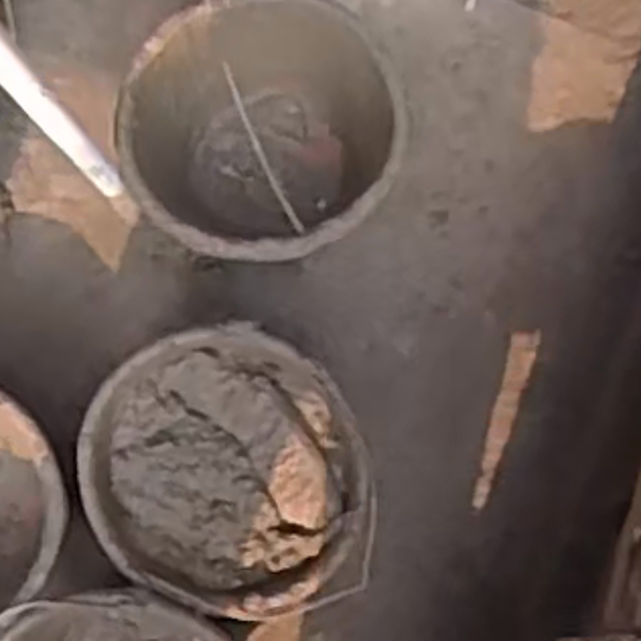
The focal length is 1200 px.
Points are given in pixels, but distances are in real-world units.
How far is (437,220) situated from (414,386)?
0.168 metres

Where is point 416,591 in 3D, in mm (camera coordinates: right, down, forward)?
(93, 262, 1163)

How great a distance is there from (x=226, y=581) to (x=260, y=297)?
305 mm

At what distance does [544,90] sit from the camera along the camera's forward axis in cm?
122.8

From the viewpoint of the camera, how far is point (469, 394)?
1.197 meters

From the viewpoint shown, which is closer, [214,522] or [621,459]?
[214,522]

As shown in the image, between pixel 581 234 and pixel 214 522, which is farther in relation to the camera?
pixel 581 234

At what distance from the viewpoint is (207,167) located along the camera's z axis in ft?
3.967

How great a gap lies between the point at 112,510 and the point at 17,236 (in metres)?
0.325

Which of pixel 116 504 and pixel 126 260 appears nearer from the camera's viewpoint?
pixel 116 504

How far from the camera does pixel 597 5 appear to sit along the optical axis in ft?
4.101

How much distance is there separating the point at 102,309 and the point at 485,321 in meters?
0.380

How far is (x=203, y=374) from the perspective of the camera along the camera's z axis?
3.463ft

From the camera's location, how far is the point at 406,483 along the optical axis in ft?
3.897

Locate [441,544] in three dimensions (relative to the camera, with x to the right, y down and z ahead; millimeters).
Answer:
(117, 218, 1170)

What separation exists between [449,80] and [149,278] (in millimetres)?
365

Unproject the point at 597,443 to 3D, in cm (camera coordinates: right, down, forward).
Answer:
(26.4, 11.8, 116.5)

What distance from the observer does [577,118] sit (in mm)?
1220

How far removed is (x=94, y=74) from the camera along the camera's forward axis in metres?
1.249

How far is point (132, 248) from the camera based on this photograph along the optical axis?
1.213 metres

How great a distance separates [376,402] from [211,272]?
210mm
